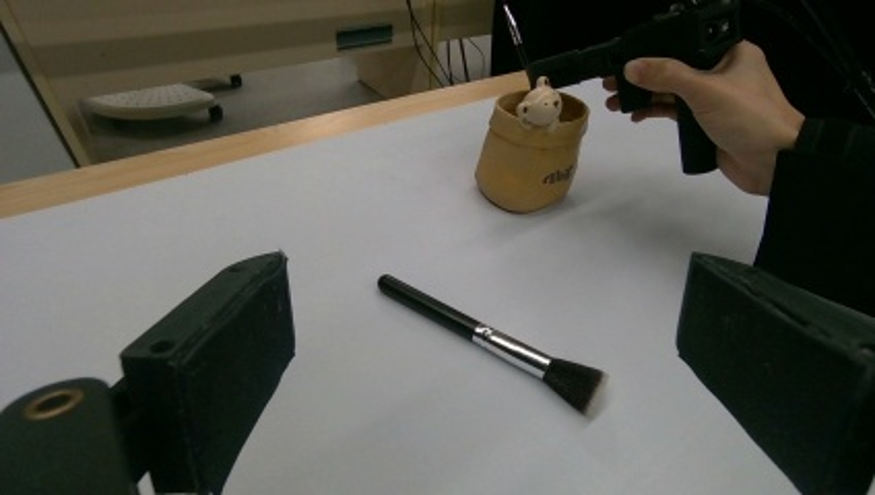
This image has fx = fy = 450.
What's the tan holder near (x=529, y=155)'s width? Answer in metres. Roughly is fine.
Maybe 0.07 metres.
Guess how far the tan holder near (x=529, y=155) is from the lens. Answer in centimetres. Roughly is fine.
Its depth is about 34 centimetres.
